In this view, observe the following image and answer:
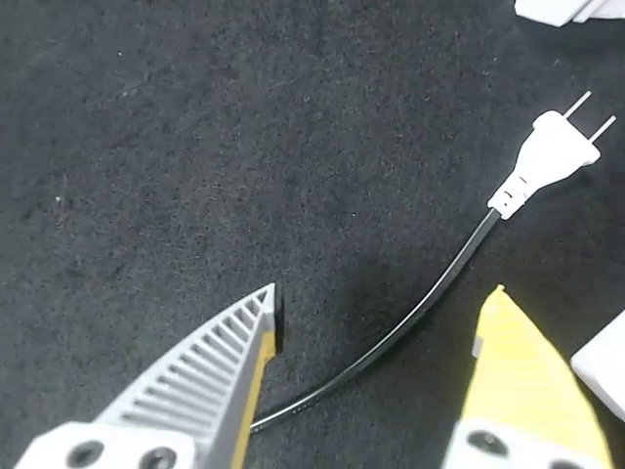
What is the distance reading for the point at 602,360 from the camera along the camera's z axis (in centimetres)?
15.2

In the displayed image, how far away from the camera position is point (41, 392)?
0.17 m

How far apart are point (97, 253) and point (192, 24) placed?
9.8 cm

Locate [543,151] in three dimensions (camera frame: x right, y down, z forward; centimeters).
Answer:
(8.5, -2.7, 15.8)

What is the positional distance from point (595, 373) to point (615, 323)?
0.02 m

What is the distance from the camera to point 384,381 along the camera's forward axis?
162 mm

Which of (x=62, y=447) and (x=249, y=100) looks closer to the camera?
(x=62, y=447)

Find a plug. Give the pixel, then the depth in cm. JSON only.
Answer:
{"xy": [552, 156], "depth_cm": 15.7}

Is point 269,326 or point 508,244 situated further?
point 508,244

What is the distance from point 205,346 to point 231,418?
0.02m

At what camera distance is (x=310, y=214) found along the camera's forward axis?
170 mm

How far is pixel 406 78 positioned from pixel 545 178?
6.3 cm

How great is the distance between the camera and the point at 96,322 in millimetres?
169

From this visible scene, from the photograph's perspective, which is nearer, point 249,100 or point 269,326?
point 269,326

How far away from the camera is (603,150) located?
6.59 inches

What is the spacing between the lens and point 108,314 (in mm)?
169

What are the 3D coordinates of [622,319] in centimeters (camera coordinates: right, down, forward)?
(11.5, 3.2, 15.9)

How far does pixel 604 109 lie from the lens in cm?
16.9
